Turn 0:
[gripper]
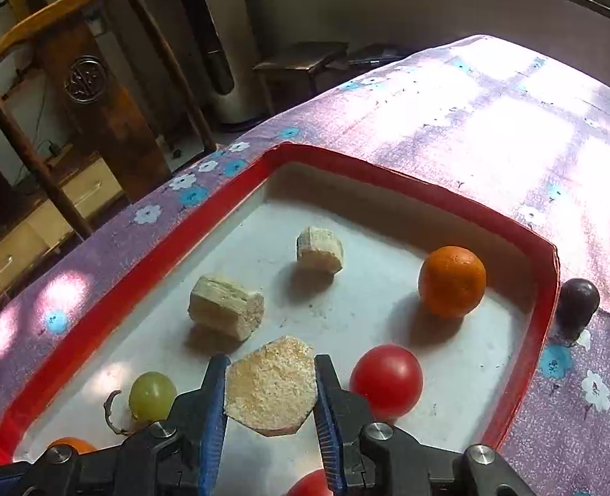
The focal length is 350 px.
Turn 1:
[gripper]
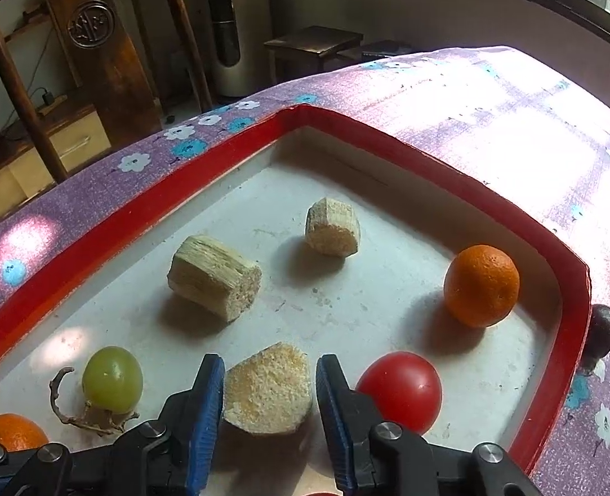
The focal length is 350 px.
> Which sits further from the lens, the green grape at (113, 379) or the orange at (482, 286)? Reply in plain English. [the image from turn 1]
As for the orange at (482, 286) and the green grape at (113, 379), the farther away is the orange.
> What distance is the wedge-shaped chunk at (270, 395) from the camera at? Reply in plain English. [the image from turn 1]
The distance from the camera to the wedge-shaped chunk at (270, 395) is 3.8 in.
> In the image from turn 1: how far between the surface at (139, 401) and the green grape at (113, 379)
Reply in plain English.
The straight-line distance between the surface at (139, 401) and the green grape at (113, 379) is 0.9 in.
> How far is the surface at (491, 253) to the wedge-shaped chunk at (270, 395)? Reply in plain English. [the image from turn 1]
Measured in 3D, the distance from the surface at (491, 253) to the wedge-shaped chunk at (270, 395) is 4.1 in.
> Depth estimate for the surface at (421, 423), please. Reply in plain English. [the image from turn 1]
Looking through the camera, the surface at (421, 423) is about 4.0 in away.
